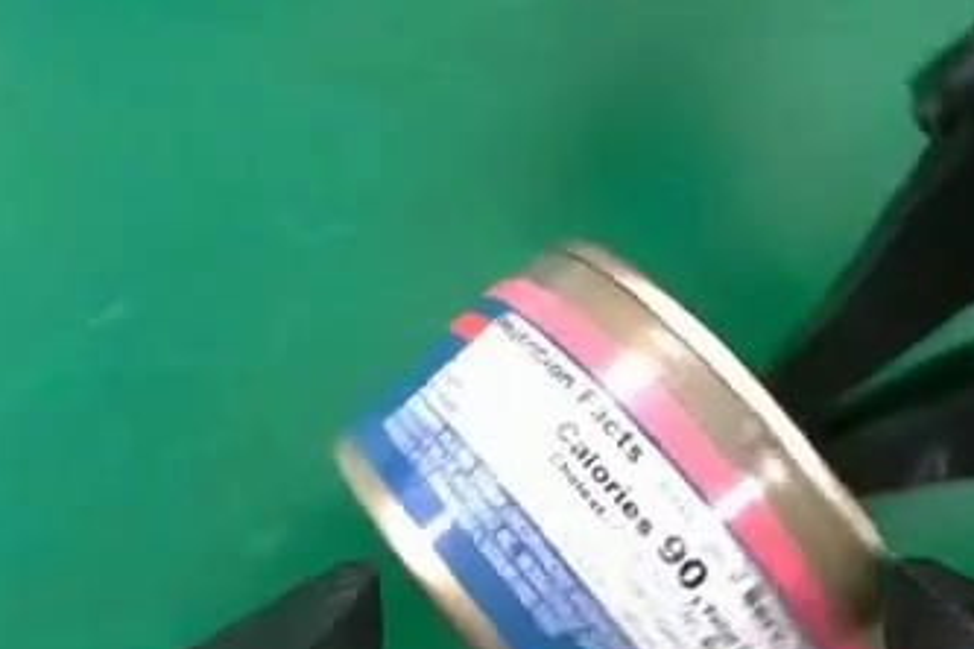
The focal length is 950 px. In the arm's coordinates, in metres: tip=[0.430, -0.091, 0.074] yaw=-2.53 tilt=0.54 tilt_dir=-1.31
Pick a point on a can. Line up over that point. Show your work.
Can: at (615, 586)
Going straight down, the gripper lands at: (640, 598)
Offset right in the image ≈ -0.005 m
Offset up in the image ≈ 0.002 m
Image right, in the arm's axes = (cos(yaw), sin(yaw)) = (cos(-2.53), sin(-2.53)) = (-0.819, -0.574)
Image up, in the arm's axes = (-sin(yaw), cos(yaw)) = (0.574, -0.819)
Move = offset right · image right + offset up · image up = -0.005 · (-0.819, -0.574) + 0.002 · (0.574, -0.819) = (0.005, 0.001) m
Target = tip + move = (0.430, -0.091) + (0.005, 0.001) = (0.435, -0.090) m
Length of the move = √(0.005² + 0.001²) = 0.005 m
Lined up already (within 0.02 m)? 0.005 < 0.02, so yes
